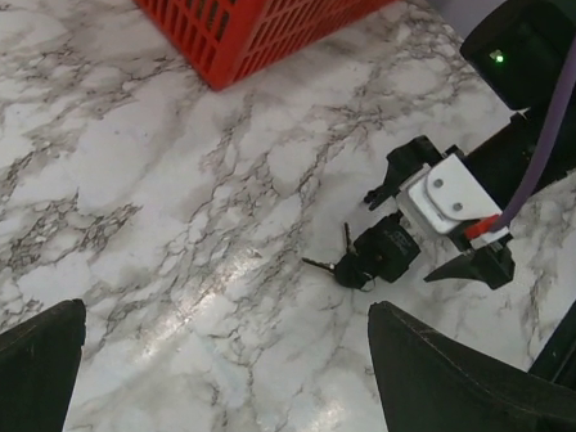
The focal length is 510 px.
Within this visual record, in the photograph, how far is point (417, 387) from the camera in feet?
0.358

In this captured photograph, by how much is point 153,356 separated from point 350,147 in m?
0.325

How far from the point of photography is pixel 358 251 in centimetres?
51.4

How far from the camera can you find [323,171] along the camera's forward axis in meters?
0.558

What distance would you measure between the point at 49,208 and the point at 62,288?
74 millimetres

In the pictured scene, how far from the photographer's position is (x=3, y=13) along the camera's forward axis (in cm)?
49.1

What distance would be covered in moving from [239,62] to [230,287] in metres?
0.222

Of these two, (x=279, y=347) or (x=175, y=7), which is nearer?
(x=279, y=347)

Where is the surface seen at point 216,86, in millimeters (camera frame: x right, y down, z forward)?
(-76, -135, 536)

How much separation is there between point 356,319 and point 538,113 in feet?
0.768

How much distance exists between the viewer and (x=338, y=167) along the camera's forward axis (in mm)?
569

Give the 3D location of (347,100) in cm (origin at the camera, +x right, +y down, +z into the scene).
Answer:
(7.0, -13.7, 62.0)

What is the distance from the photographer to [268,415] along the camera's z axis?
41.6cm

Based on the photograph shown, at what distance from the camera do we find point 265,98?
573mm

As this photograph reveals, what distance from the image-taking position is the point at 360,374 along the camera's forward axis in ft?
1.529

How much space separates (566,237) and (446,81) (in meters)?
0.254

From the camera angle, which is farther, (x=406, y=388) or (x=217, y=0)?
(x=217, y=0)

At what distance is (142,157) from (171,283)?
12.9cm

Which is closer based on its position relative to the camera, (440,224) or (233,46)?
(440,224)

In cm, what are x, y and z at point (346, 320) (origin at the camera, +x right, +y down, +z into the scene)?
(5.6, 10.1, 48.6)

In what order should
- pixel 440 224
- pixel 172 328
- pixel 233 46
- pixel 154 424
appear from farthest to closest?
pixel 233 46 → pixel 172 328 → pixel 154 424 → pixel 440 224

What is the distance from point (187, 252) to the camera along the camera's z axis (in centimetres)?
45.4

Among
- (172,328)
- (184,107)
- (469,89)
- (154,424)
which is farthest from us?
(469,89)
